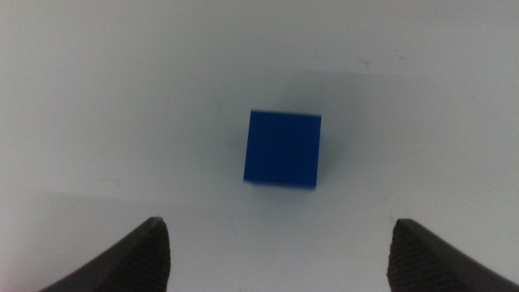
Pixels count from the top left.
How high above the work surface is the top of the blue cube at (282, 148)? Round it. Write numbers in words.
Five centimetres.
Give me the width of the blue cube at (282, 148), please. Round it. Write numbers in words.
Five centimetres.
